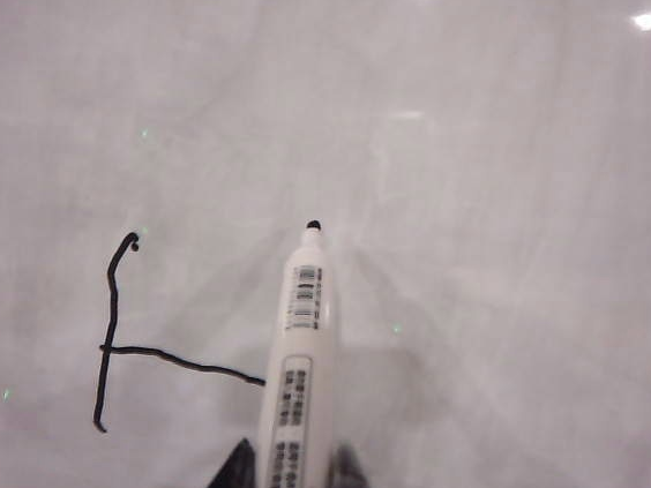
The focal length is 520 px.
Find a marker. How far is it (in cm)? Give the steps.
Position in the image: (299, 382)
Endpoints: (266, 375), (331, 379)
Apparent size = √((331 - 266)² + (379 - 375)²) = 65 px
Physical size ≈ 1.3 cm
Distance = focal length × physical size / apparent size = 520 × 1.3 / 65 = 10.4 cm
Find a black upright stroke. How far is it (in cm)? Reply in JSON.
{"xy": [107, 337], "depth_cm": 20.3}
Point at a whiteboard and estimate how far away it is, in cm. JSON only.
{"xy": [517, 209], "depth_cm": 17.8}
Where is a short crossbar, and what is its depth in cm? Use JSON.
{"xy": [184, 362], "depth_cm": 20.3}
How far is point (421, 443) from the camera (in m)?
0.200
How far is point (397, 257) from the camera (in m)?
0.186
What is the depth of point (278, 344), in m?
0.114
